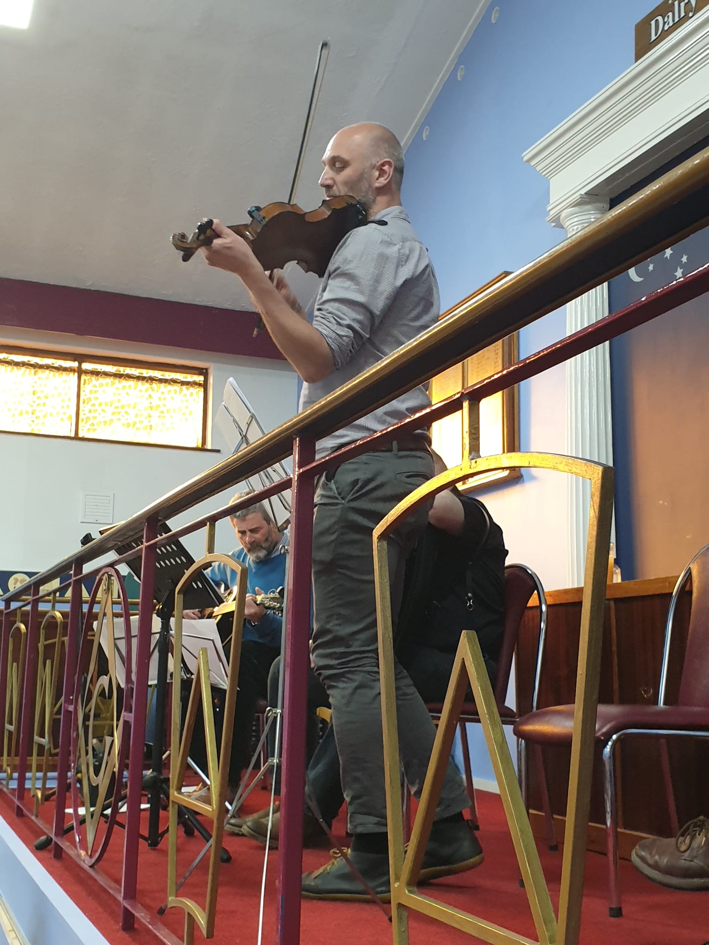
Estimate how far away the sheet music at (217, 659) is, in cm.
196.1
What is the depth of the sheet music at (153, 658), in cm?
230.3
